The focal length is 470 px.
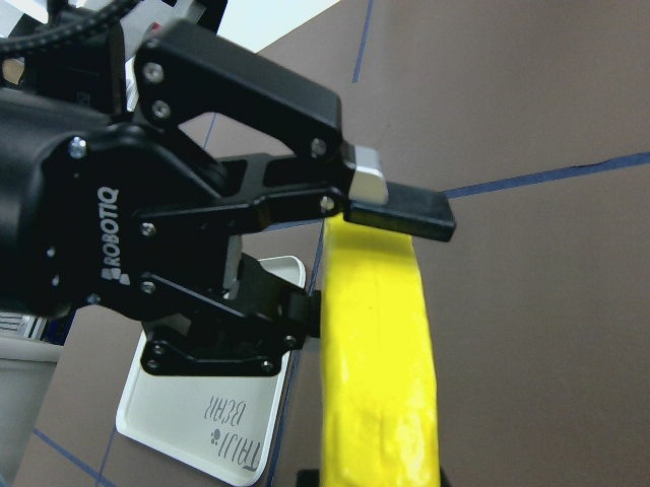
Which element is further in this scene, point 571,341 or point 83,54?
point 571,341

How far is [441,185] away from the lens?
0.477 meters

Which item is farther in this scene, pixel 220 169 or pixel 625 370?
pixel 625 370

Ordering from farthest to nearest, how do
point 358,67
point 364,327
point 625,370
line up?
1. point 358,67
2. point 625,370
3. point 364,327

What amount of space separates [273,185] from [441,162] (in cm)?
36.1

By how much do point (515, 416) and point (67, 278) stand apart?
0.316m

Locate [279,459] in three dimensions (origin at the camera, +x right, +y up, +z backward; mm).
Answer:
(-49, -228, -492)

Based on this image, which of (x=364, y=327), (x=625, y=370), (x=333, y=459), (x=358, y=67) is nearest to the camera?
(x=333, y=459)

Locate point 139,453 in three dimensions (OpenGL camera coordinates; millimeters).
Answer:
(-272, -308, -684)

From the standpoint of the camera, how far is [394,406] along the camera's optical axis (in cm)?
12.8

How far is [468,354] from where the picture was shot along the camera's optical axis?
1.281ft

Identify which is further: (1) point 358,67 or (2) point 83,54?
(1) point 358,67

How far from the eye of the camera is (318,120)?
0.449 feet

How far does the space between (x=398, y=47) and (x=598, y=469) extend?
20.27 inches

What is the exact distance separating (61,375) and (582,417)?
40.90 inches

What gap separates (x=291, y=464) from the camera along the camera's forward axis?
0.478 meters

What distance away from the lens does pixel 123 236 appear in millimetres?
159

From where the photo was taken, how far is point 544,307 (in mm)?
361

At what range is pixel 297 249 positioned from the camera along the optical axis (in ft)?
1.985

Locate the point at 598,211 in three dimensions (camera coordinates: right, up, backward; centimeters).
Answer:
(20.9, 2.3, -35.9)

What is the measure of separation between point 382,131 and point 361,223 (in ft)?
1.435

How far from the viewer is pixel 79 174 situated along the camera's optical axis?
14.6 cm

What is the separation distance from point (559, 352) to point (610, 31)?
28.3cm
